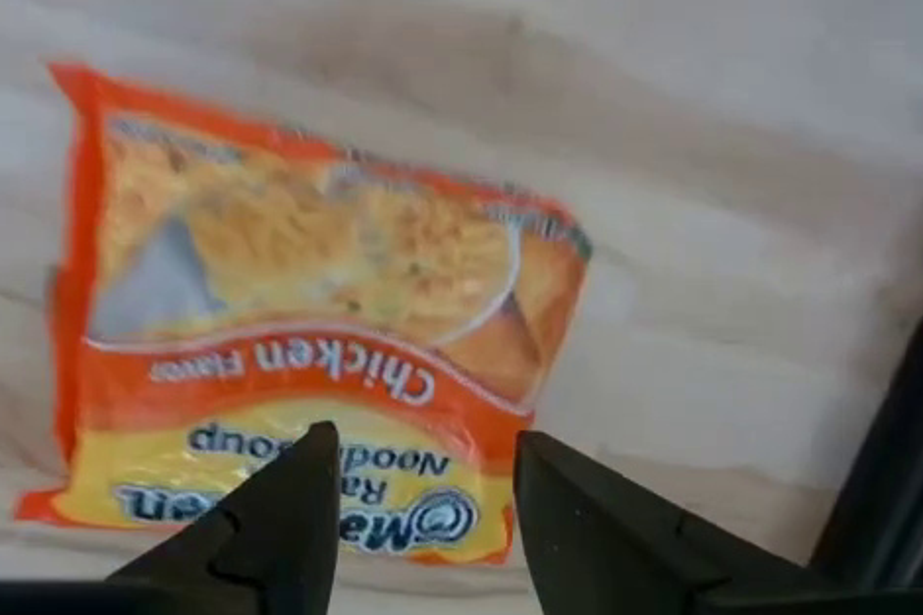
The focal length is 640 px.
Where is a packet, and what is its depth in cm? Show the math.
Pixel: (303, 327)
Opposite edges: (57, 294), (561, 348)
Size in pixels = √((561 − 57)² + (348 − 294)²) = 507 px
Real size ≈ 12.9 cm
Distance = focal length × real size ÷ size in pixels = 640 × 12.9 ÷ 507 = 16.3 cm
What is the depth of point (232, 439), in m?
0.16
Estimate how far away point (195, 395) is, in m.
0.16
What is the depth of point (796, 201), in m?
0.21
